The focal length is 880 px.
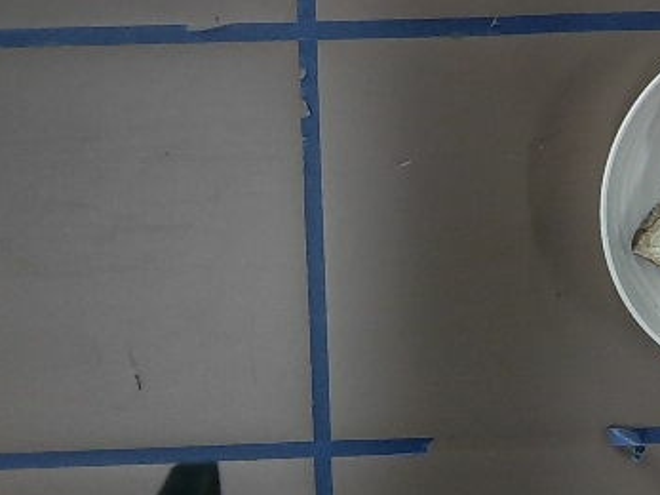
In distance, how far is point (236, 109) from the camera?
48.4cm

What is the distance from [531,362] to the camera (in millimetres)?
507

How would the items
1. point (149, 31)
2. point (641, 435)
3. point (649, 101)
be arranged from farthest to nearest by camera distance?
point (641, 435), point (149, 31), point (649, 101)

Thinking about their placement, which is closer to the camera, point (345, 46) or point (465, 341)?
point (345, 46)

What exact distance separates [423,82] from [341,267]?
0.372ft

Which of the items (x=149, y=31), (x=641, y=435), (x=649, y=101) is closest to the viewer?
(x=649, y=101)

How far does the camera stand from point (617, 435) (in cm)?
51.3

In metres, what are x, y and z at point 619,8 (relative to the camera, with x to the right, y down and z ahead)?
(0.156, -0.129, 0.457)

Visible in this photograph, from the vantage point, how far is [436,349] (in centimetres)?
50.9

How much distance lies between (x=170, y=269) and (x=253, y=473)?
0.425 ft

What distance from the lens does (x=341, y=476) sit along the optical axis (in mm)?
530

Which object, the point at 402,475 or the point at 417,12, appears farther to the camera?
the point at 402,475

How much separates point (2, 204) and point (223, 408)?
0.167 m

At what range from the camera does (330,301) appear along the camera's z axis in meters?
0.506

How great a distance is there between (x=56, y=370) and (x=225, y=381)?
9.6 cm

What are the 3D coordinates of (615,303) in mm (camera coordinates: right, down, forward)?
(163, 32, 496)

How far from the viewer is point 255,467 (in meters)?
0.532

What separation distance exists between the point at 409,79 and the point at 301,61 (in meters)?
0.060

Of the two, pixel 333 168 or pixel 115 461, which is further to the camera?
pixel 115 461

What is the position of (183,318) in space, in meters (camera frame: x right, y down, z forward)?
(-0.082, 0.040, 0.514)

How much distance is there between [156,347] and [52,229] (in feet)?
0.288

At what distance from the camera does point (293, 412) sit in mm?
523

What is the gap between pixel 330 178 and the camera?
1.607 feet
